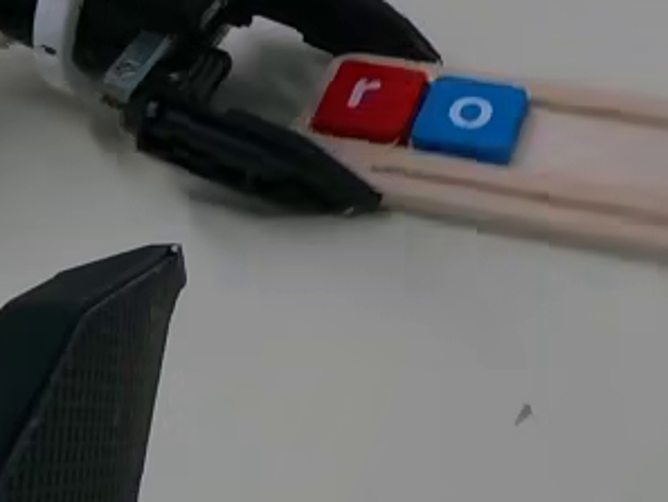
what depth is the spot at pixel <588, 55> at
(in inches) It's about 11.7 inches away.
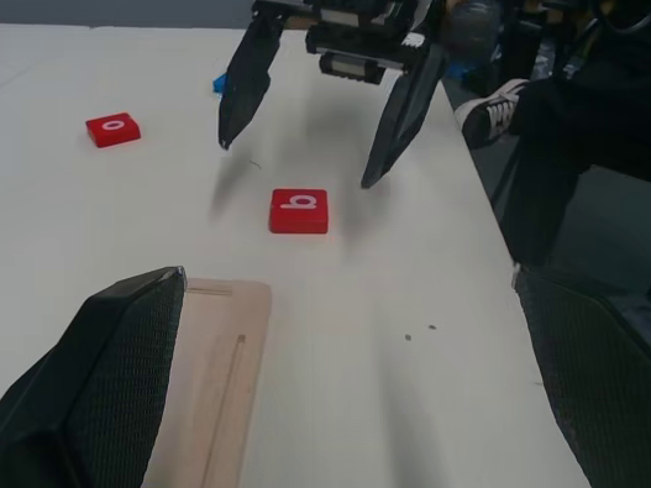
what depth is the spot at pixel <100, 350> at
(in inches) It's about 2.5 inches away.
